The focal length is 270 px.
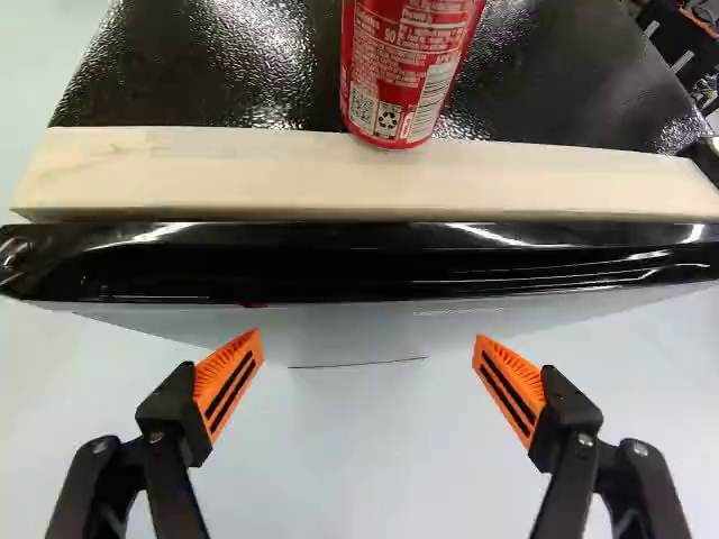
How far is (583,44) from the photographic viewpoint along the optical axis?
237 mm

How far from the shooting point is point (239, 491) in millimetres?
691

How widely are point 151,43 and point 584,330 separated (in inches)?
53.18

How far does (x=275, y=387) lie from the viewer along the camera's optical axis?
0.785m

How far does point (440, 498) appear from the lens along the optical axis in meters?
0.764

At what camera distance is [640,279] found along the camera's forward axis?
0.566 ft

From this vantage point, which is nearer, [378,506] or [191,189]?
[191,189]

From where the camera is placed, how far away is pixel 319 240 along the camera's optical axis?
13.9cm

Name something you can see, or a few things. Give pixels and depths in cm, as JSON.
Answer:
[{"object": "fridge", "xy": [203, 73], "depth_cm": 16.8}, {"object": "can", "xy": [407, 67], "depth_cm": 11.8}]

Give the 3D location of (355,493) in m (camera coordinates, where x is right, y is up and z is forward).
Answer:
(-0.041, -0.586, 0.735)

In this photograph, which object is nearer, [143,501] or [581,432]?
[581,432]

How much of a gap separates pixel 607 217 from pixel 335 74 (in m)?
0.199

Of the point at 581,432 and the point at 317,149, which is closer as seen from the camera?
the point at 581,432

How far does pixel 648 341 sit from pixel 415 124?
1.459 metres

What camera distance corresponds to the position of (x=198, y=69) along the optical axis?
0.554 ft

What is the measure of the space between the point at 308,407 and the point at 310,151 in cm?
78.2

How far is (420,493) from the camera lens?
760 mm

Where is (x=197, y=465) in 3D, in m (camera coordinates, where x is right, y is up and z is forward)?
(-0.077, -0.082, 0.117)
